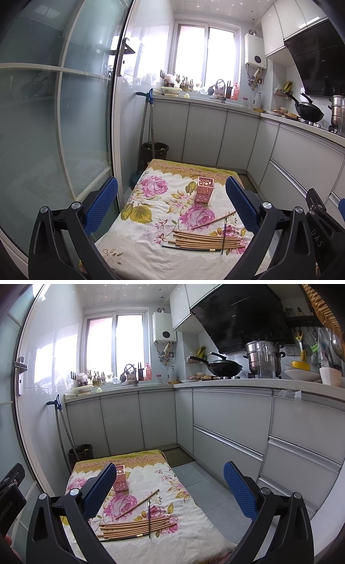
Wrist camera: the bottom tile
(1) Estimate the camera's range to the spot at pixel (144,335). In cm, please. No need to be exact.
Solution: Around 174 cm.
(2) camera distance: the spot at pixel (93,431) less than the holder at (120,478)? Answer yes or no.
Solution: no
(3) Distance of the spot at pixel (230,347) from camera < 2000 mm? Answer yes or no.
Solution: yes
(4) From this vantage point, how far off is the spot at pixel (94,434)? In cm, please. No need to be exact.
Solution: Roughly 124 cm.
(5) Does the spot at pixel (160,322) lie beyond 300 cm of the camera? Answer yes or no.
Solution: no
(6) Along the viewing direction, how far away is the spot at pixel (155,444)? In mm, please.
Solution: Around 1540 mm.
